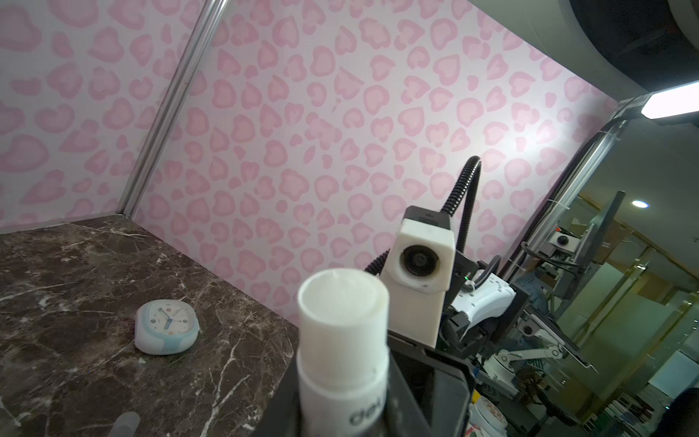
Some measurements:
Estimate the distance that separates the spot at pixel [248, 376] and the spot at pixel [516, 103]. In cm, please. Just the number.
83.2
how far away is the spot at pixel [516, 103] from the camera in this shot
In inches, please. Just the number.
25.7
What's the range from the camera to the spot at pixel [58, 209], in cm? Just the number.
54.0
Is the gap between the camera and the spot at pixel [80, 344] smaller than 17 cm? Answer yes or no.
No
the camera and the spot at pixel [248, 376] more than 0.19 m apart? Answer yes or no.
No
